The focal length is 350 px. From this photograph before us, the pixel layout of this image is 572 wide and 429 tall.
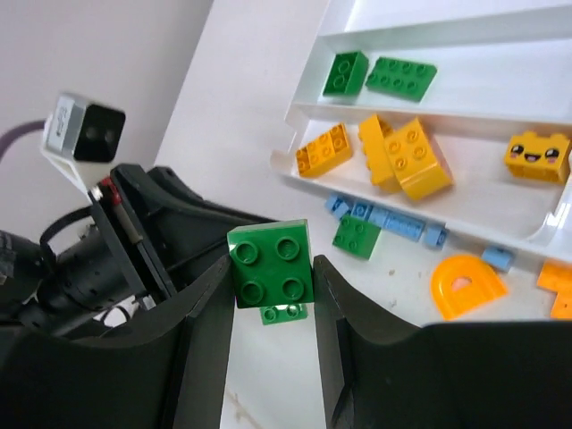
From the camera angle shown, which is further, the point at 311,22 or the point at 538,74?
the point at 311,22

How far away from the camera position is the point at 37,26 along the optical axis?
564 mm

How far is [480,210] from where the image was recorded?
0.261 metres

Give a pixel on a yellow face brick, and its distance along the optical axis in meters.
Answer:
[537,154], 0.216 meters

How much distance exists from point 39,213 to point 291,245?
0.680 metres

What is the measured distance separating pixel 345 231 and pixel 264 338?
0.506 ft

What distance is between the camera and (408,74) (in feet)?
1.044

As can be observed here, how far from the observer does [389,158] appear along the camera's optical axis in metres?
0.288

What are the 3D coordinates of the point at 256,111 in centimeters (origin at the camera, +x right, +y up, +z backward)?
(-4.3, 14.6, -48.8)

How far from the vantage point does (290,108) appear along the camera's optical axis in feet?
1.268

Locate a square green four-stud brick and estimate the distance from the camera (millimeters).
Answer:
[271, 261], 135 millimeters

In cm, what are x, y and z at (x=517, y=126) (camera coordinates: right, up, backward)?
(15.5, 6.1, -23.5)

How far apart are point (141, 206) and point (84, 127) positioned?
0.067m

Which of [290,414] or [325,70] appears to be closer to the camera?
[290,414]

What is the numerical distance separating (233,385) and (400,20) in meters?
0.430

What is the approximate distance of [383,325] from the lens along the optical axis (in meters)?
0.075

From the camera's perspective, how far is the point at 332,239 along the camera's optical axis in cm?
32.6

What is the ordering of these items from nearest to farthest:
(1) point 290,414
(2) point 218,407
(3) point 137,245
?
(2) point 218,407 < (3) point 137,245 < (1) point 290,414

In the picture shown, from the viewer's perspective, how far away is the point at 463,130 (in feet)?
0.913
